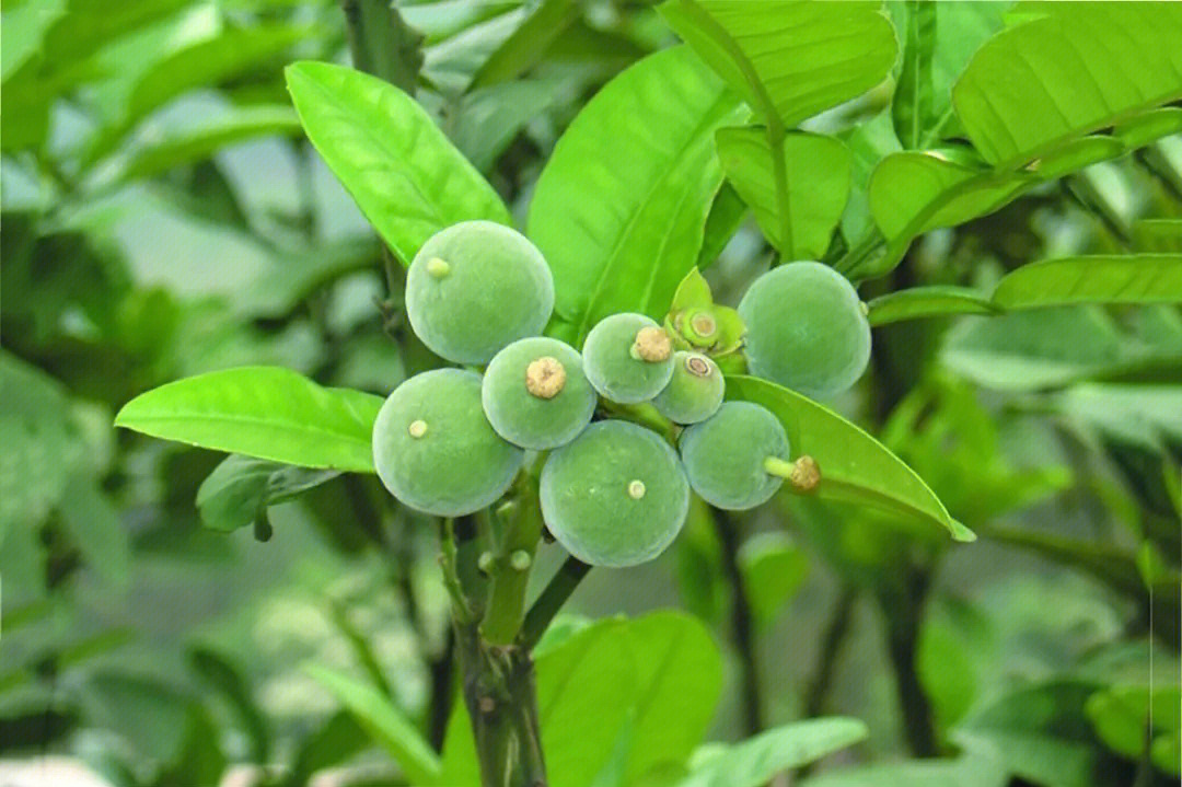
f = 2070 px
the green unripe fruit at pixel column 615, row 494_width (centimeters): 3
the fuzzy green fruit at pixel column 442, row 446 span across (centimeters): 3
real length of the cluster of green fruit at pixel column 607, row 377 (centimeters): 10
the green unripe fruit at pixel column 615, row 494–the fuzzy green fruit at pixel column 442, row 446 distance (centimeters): 4
